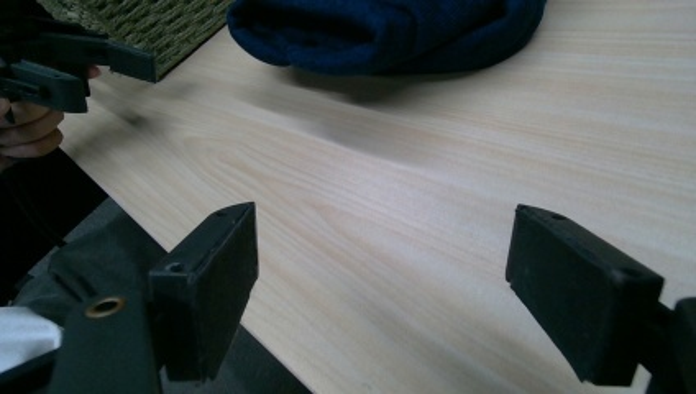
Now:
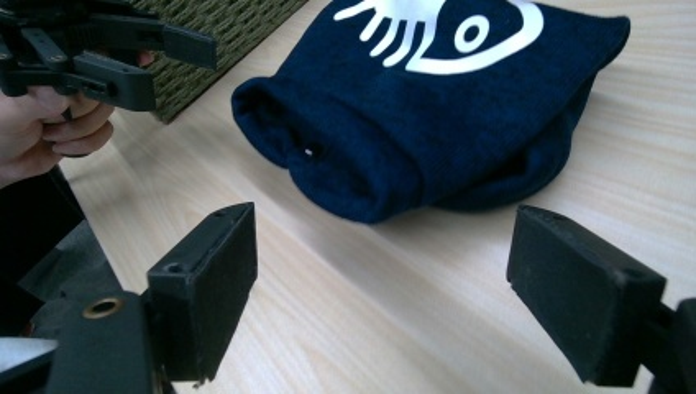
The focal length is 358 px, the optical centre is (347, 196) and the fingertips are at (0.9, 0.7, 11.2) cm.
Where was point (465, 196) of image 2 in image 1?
[454, 45]
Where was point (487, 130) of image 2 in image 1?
out of view
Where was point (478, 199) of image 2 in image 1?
[467, 47]
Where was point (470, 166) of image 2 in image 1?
[456, 10]
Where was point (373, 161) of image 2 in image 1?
[369, 9]
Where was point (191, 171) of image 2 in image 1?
[186, 109]
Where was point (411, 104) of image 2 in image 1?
out of view
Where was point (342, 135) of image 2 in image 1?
[337, 2]
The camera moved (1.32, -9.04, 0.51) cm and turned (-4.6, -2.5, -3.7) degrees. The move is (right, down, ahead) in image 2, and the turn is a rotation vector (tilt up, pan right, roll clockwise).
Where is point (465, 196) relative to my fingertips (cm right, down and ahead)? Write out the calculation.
Same point in image 1: (454, 45)
Lens distortion: small
Corrected for the turn = (454, 45) rotated by (4.6, 2.5, 3.7) degrees = (487, 16)
Parallax in y = 16 − 196 = -180 px
Pixels from centre = 16 − 196 = -180 px
Depth = (focal length × move down − pixels from centre × move ahead) / parallax = (358 × (-9.04) − (-180) × 0.51) / (-180) = (-3236.32 − (-91.8)) / (-180) = -3144.52 / (-180) = 17.5 cm
Right of the camera = (x − centre x) × depth / focal length = (465 − 347) × 17.5 / 358 = 5.8 cm
Down from the camera = (y − centre y) × depth / focal length = (196 − 196) × 17.5 / 358 = 0.0 cm
Offset = (right, down, depth) − fingertips = (5.8, 0.0, 17.5) − (0.9, 0.7, 11.2) = (4.9, -0.7, 6.3) cm
Is that point where the fingertips would close? no
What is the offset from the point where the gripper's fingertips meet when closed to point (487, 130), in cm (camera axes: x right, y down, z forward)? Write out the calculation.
Same point in image 1: out of view, so can't triangulate
Depth ≈ 16.9 cm
Right of the camera = (x − centre x) × depth / focal length = (487 − 347) × 16.9 / 358 = 6.6 cm
Down from the camera = (y − centre y) × depth / focal length = (130 − 196) × 16.9 / 358 = -3.1 cm
Offset = (right, down, depth) − fingertips = (6.6, -3.1, 16.9) − (0.9, 0.7, 11.2) = (5.7, -3.8, 5.7) cm
Is that point where the fingertips would close? no
